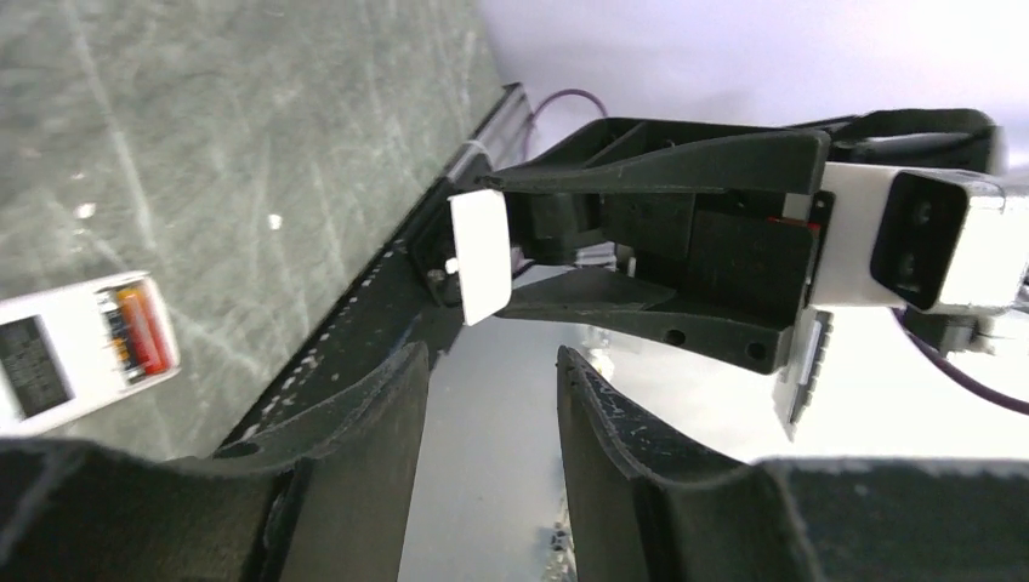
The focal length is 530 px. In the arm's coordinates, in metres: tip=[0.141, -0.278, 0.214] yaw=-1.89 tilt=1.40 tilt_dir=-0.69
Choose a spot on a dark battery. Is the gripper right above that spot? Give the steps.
Dark battery: at (134, 372)
Going straight down, the gripper lands at: (111, 380)
Error right in the picture ≈ 0.010 m
Error up in the picture ≈ 0.004 m
Picture right, in the arm's axes = (cos(yaw), sin(yaw)) = (cos(-1.89), sin(-1.89)) = (-0.314, -0.949)
Picture up, in the arm's axes = (-sin(yaw), cos(yaw)) = (0.949, -0.314)
Move = error right · picture right + error up · picture up = 0.010 · (-0.314, -0.949) + 0.004 · (0.949, -0.314) = (0.001, -0.011) m
Target = tip + move = (0.141, -0.278) + (0.001, -0.011) = (0.142, -0.289) m
Distance to move = √(0.001² + (-0.011)²) = 0.011 m
Lined up (within 0.02 m)? 0.011 < 0.02, so yes
